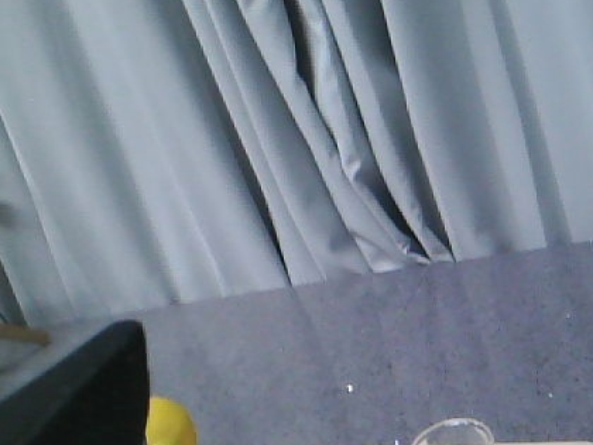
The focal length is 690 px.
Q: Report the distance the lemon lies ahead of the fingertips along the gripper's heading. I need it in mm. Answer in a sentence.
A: In the gripper's forward direction, the gap from the tips to the lemon measures 310 millimeters.
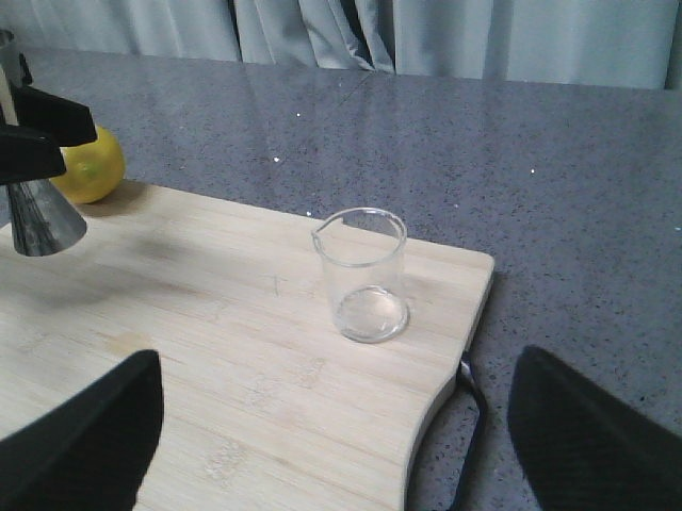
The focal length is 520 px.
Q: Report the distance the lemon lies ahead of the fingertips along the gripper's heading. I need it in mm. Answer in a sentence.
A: In the gripper's forward direction, the gap from the tips to the lemon measures 299 millimeters.
